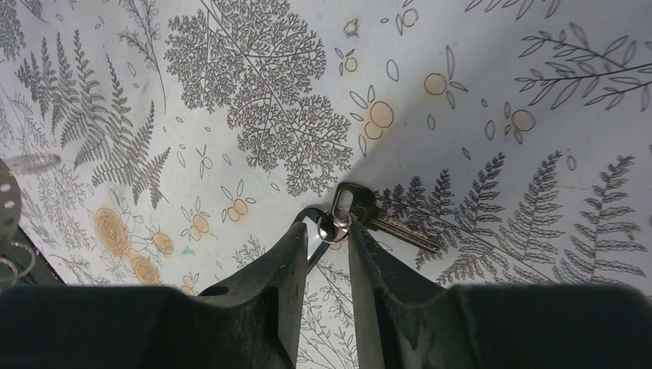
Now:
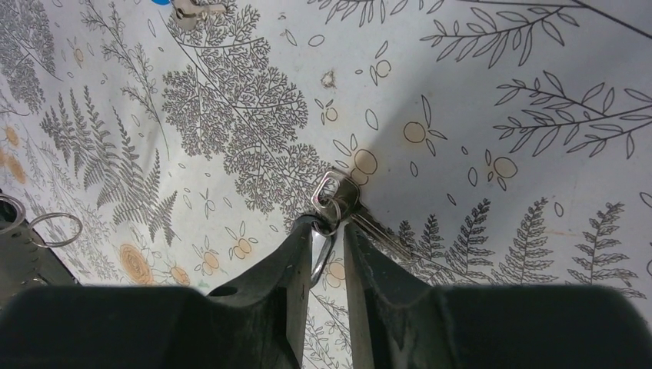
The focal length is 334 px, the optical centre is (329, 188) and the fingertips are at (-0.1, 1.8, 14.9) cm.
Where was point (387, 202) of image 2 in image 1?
[400, 157]
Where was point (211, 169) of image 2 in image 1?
[212, 123]
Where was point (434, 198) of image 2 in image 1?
[449, 152]
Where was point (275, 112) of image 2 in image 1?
[291, 62]
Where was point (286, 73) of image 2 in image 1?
[307, 20]
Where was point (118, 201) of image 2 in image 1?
[99, 159]
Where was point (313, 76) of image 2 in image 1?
[335, 24]
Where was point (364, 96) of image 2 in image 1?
[387, 46]
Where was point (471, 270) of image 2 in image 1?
[479, 228]
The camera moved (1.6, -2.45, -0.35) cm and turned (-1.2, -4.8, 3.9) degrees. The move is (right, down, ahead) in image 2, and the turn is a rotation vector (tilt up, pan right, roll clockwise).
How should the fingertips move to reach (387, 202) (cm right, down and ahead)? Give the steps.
Same point in image 1: (400, 157)
Lens distortion: small
Without the rotation = (400, 157) rotated by (1.2, 4.8, -3.9) degrees = (427, 143)
Shift in y = 143 - 202 = -59 px
Pixels from centre = 143 - 188 = -45 px
Depth = (focal length * move down - pixels from centre * move ahead) / shift = (334 * (-2.45) - (-45) * (-0.35)) / (-59) = (-818.3 - 15.75) / (-59) = -834.05 / (-59) = 14.1 cm
Right of the camera = (x - centre x) * depth / focal length = (387 - 329) * 14.1 / 334 = 2.4 cm
Down from the camera = (y - centre y) * depth / focal length = (202 - 188) * 14.1 / 334 = 0.6 cm
From the fingertips = (right, down, depth) - fingertips = (2.4, 0.6, 14.1) - (-0.1, 1.8, 14.9) = (2.5, -1.2, -0.8) cm
If I closed now, would that point be between the fingertips? maybe
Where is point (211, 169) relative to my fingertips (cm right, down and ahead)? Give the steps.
Same point in image 1: (212, 123)
Lens distortion: small
Without the rotation = (212, 123) rotated by (1.2, 4.8, -3.9) degrees = (238, 124)
Shift in y = 124 - 169 = -45 px
Pixels from centre = 124 - 188 = -64 px
Depth = (focal length * move down - pixels from centre * move ahead) / shift = (334 * (-2.45) - (-64) * (-0.35)) / (-45) = (-818.3 - 22.4) / (-45) = -840.7 / (-45) = 18.7 cm
Right of the camera = (x - centre x) * depth / focal length = (211 - 329) * 18.7 / 334 = -6.6 cm
Down from the camera = (y - centre y) * depth / focal length = (169 - 188) * 18.7 / 334 = -1.1 cm
From the fingertips = (right, down, depth) - fingertips = (-6.6, -1.1, 18.7) - (-0.1, 1.8, 14.9) = (-6.5, -2.9, 3.8) cm
If I closed now, would that point be between the fingertips? no
